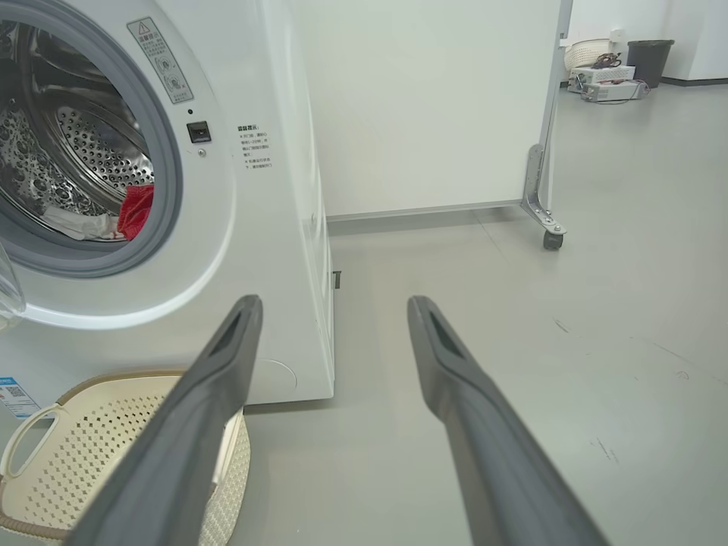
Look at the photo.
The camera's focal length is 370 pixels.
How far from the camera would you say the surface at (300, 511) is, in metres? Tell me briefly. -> From the viewpoint of this photo, the surface at (300, 511) is 0.465m away.
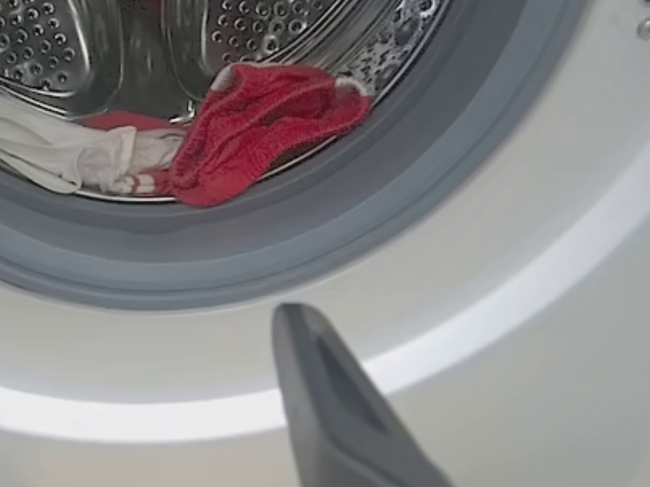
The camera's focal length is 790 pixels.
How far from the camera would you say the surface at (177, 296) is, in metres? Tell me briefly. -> From the viewpoint of this photo, the surface at (177, 296) is 0.362m away.
